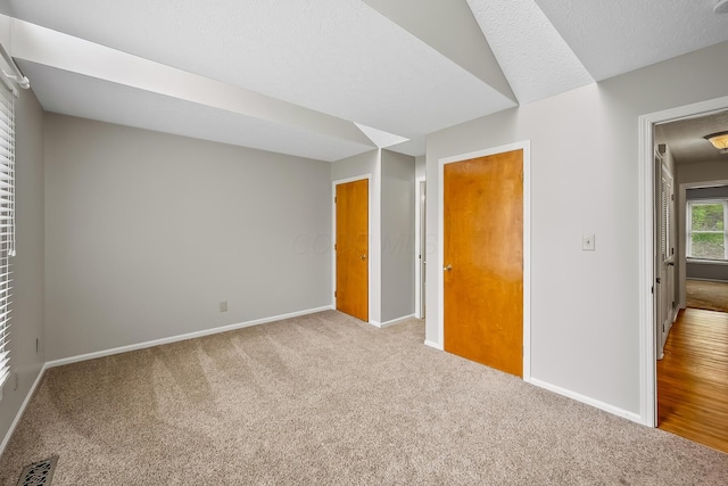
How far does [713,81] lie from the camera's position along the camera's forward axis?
1731mm

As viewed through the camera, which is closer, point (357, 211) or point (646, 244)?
point (646, 244)

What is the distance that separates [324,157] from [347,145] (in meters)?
0.77

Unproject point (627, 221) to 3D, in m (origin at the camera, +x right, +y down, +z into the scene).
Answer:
(1.79, -0.15, 2.04)

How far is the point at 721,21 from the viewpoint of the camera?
5.11ft

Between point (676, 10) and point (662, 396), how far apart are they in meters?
2.56

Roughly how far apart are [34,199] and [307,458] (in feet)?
9.51

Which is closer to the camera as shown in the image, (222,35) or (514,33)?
(222,35)

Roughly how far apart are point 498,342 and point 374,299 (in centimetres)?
170

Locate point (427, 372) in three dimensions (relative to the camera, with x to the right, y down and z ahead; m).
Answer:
(0.57, 1.16, 2.70)

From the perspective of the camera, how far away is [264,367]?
2811 mm

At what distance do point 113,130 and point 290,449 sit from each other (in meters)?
3.37

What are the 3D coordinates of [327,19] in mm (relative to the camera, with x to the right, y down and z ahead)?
(-190, -1144, 1544)

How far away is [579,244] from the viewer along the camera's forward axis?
7.39 ft

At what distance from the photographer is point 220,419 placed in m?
2.03

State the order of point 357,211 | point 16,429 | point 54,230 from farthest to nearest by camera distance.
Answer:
point 357,211 > point 54,230 > point 16,429

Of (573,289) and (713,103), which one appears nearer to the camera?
(713,103)

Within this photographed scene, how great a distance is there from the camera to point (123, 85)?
2.19m

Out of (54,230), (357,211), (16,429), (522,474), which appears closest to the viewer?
(522,474)

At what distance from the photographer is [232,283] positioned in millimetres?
3844

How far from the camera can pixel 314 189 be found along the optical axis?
15.0ft

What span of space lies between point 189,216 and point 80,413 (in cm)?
205

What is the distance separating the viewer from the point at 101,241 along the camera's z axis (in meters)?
2.99
